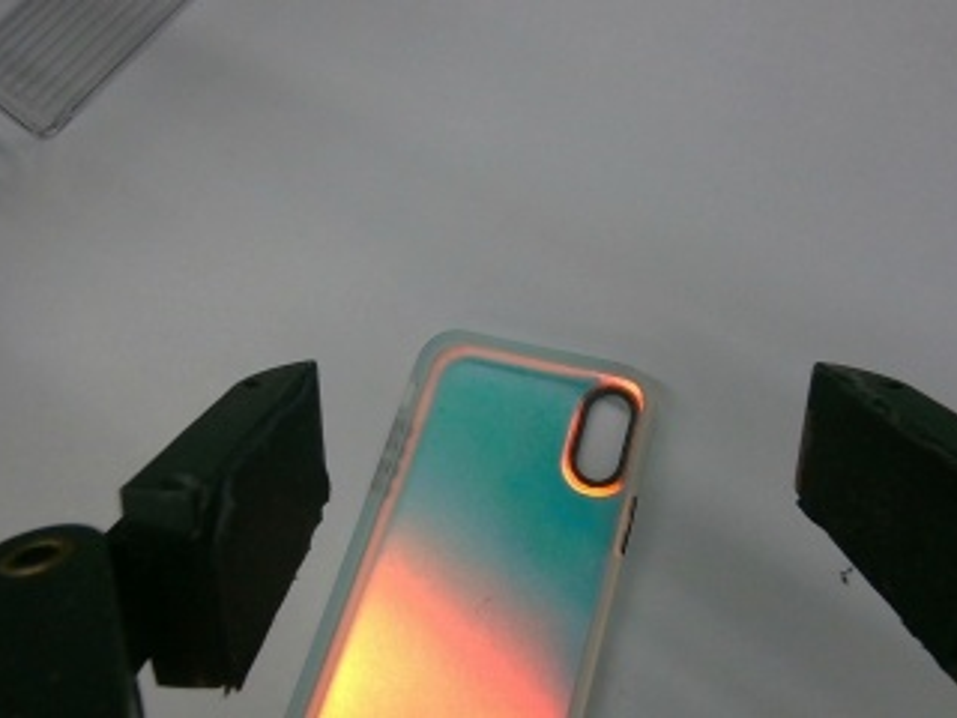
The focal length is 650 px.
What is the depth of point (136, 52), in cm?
30.1
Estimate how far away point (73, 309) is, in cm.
24.9
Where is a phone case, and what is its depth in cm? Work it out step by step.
Position in the image: (465, 620)
Opposite edges: (364, 517), (613, 582)
Apparent size = √((613 - 364)² + (582 - 517)²) = 257 px
Physical size ≈ 7.4 cm
Depth = focal length × physical size / apparent size = 650 × 7.4 / 257 = 18.7 cm
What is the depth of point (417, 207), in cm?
23.3
